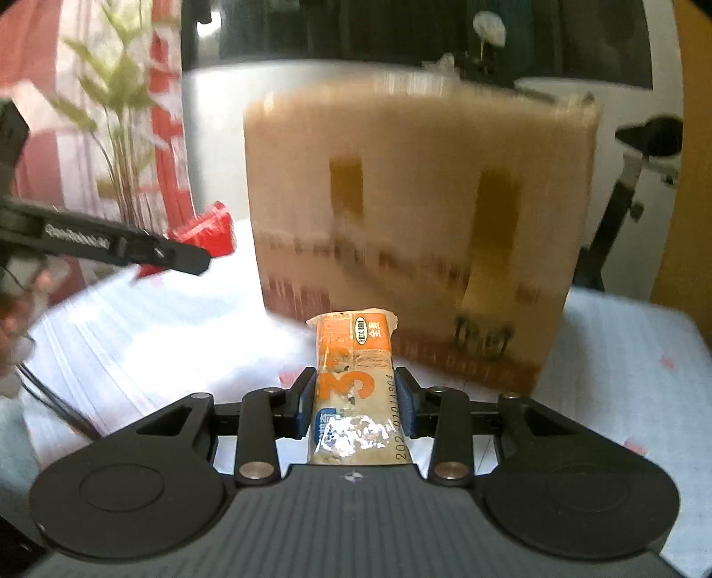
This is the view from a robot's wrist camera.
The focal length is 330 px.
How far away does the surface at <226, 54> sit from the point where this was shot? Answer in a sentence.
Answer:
The camera is 102.9cm from the surface at <226, 54>.
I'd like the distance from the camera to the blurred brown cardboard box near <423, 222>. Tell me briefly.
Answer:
Approximately 22.0cm.
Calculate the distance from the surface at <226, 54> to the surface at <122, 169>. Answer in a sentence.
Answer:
I'd say 81.9cm.
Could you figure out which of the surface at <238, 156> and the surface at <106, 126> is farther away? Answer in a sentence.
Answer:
The surface at <238, 156> is further.
